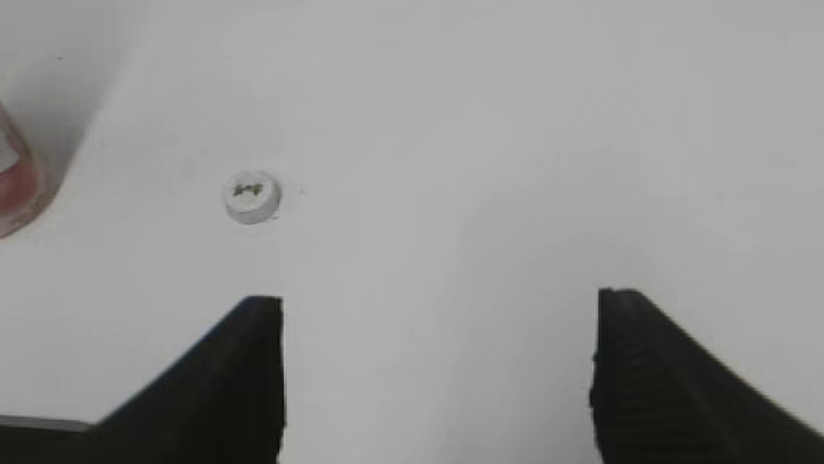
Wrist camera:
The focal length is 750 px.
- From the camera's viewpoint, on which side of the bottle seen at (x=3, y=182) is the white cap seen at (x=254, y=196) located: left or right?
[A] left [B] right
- B
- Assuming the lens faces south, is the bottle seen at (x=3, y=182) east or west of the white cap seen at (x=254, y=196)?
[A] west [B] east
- B
